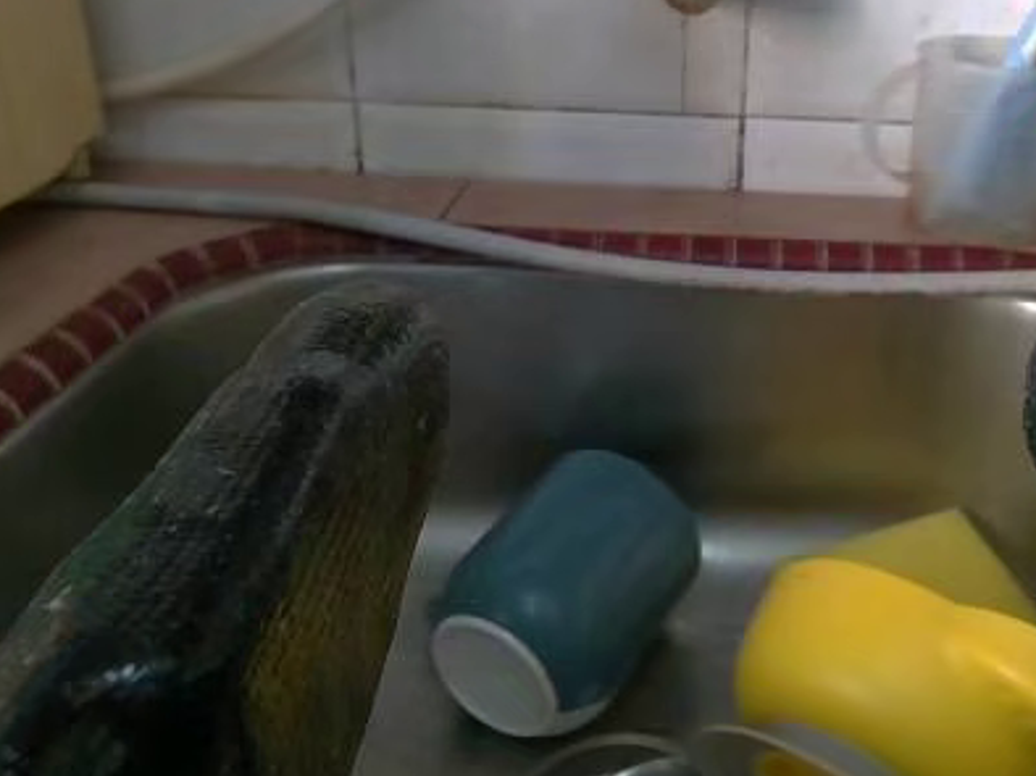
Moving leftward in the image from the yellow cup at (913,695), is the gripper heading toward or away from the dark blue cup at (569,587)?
toward

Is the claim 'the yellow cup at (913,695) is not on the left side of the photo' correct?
yes

